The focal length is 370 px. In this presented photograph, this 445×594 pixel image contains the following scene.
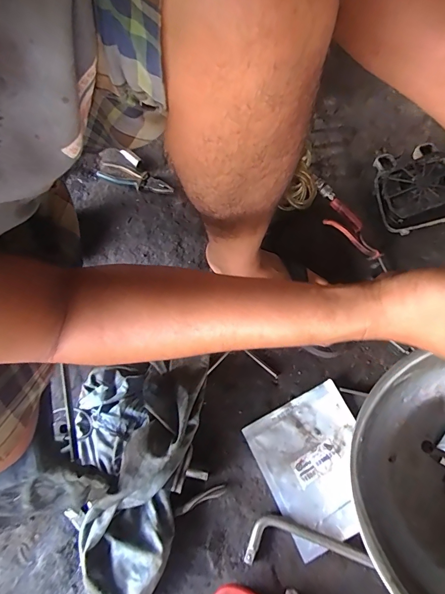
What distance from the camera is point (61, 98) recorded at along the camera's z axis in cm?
20.7

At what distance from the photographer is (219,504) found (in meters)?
0.551

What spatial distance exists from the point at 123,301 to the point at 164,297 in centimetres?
3.4

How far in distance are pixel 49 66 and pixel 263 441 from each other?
1.736ft

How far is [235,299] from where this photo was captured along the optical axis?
0.304m

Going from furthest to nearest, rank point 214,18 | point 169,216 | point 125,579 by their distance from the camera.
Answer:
point 169,216
point 125,579
point 214,18

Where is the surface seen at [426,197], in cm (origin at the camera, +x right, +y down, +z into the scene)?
(39.5, -19.3, 69.5)

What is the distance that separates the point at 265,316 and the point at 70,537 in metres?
0.485

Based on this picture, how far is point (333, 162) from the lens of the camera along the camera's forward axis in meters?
0.780

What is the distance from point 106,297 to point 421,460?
0.509m

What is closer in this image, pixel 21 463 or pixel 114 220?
pixel 21 463

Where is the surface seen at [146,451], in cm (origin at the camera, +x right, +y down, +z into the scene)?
(-10.2, 20.7, 51.2)

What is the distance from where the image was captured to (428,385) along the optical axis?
54.3 centimetres

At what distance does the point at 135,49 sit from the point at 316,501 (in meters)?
0.575

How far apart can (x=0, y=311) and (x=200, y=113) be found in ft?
0.708

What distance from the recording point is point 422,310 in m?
0.247

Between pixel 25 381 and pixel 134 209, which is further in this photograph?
pixel 134 209

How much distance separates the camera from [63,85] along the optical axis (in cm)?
20.0

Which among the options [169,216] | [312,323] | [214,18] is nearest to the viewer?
[214,18]

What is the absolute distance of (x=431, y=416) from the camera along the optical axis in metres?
0.549

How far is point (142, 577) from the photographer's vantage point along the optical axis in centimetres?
49.5

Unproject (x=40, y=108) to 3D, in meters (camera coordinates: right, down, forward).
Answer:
(-0.106, -0.110, 0.215)

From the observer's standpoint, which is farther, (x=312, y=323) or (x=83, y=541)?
(x=83, y=541)
